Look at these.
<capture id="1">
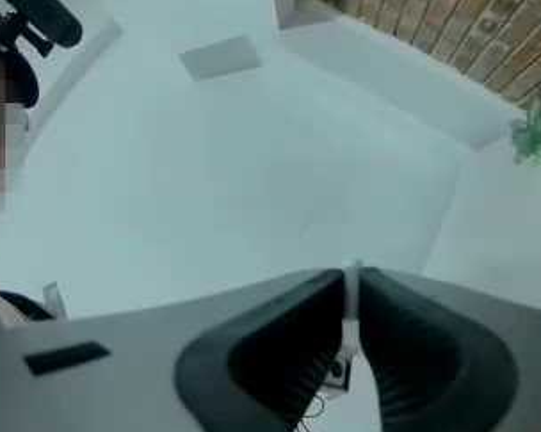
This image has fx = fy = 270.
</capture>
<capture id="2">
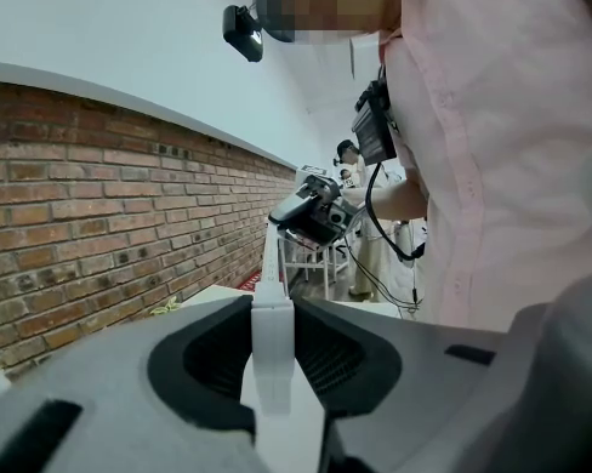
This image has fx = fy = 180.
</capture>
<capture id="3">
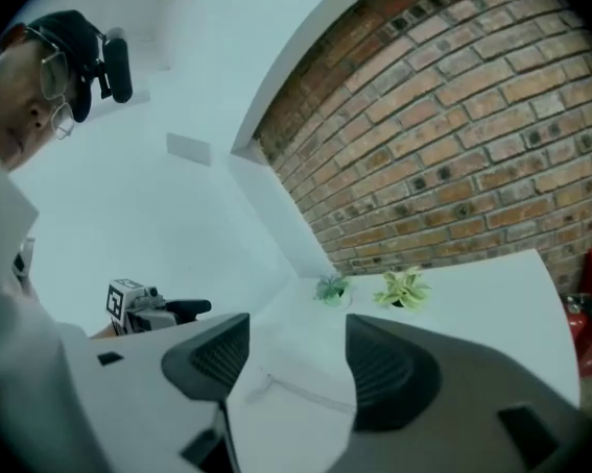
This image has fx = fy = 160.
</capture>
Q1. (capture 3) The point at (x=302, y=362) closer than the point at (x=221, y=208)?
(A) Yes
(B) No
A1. A

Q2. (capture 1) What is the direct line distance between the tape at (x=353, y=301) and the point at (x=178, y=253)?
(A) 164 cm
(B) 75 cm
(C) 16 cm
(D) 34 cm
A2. B

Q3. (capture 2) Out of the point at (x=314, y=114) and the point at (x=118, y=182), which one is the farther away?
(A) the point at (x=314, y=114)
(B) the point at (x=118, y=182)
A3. A

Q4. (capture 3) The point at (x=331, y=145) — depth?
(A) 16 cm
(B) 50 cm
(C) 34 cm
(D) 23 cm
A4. B

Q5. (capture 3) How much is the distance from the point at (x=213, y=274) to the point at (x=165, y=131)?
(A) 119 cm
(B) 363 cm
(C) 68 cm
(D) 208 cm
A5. C

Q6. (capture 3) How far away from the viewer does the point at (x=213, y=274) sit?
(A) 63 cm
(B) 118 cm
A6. A

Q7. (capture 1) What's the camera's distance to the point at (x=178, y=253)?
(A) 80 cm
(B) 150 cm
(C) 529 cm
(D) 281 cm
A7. A

